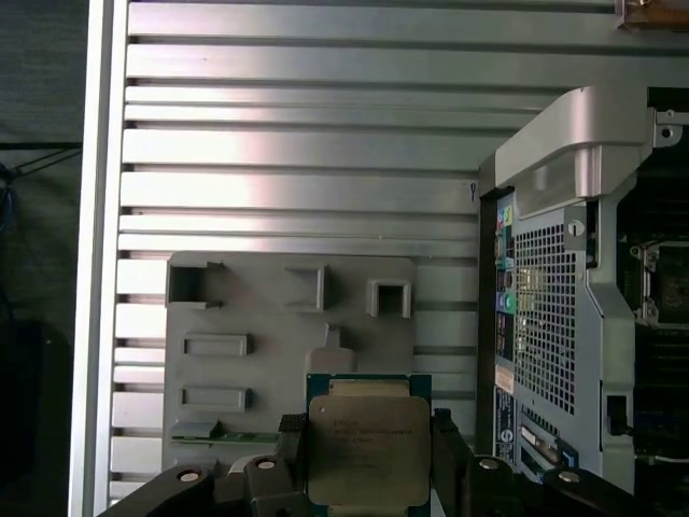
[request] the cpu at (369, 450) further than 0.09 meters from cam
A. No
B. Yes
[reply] B
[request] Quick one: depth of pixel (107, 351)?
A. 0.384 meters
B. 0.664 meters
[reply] A
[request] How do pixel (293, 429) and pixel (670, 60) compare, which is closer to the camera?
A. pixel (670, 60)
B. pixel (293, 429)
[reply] B
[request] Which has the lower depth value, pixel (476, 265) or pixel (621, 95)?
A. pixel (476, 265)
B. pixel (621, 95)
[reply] B
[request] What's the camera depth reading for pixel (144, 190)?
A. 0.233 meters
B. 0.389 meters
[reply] B
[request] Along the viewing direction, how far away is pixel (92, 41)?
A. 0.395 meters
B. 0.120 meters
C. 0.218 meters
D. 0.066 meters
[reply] A
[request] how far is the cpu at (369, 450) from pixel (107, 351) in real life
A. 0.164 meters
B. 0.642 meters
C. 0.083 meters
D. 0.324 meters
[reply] D
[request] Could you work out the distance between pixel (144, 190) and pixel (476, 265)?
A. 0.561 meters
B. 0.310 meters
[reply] B
